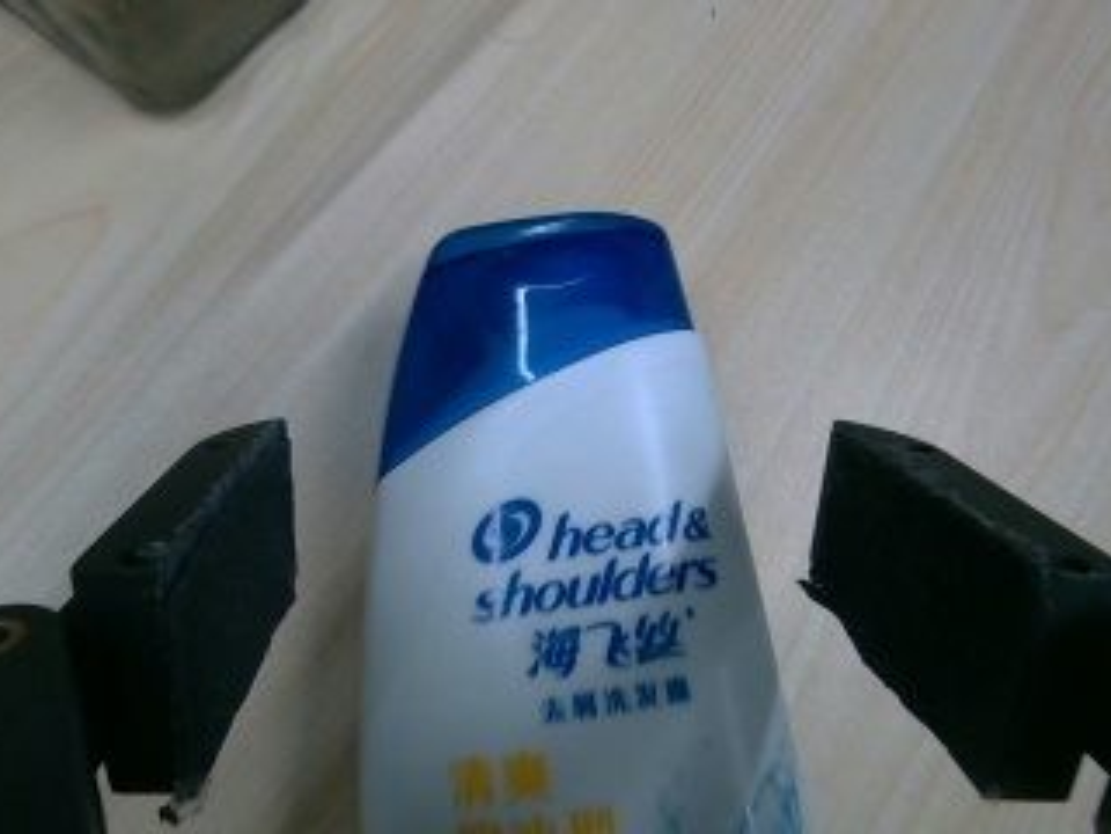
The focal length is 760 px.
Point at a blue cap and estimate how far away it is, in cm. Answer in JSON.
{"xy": [546, 286], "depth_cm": 10.8}
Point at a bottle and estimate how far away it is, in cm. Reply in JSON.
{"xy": [574, 714], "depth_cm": 9.2}
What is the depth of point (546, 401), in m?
0.103
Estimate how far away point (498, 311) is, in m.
0.107
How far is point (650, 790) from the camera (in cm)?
9.0
